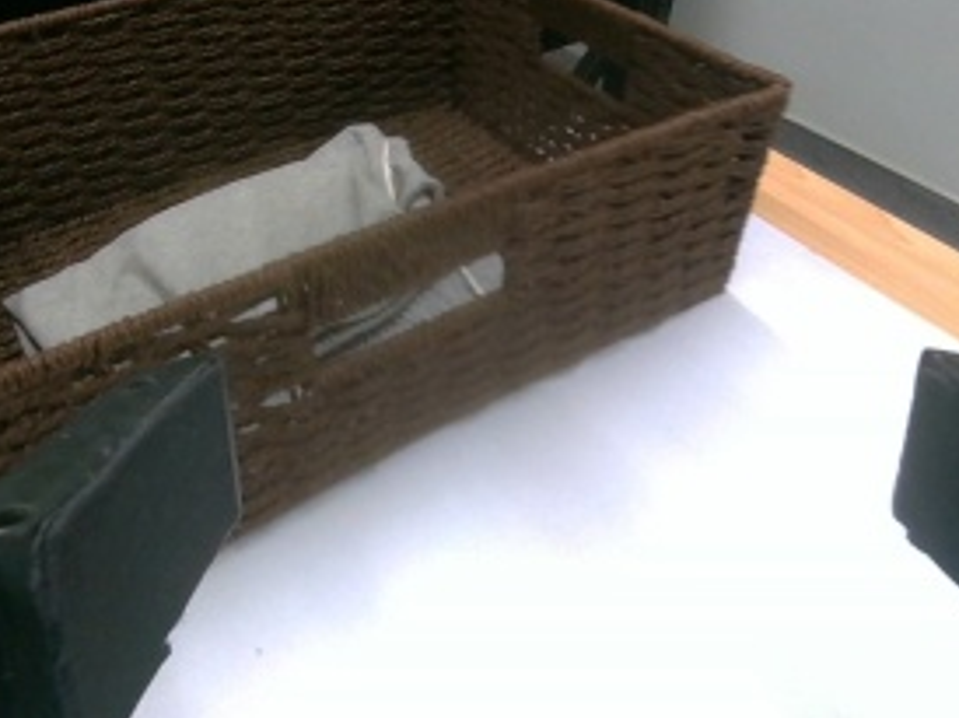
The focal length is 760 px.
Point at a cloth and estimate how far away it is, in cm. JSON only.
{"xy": [278, 211], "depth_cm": 41.0}
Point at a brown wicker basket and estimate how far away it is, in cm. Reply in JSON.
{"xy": [134, 99], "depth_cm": 42.7}
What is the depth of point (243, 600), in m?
0.287
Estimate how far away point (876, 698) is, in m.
0.256
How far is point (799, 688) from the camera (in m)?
0.259
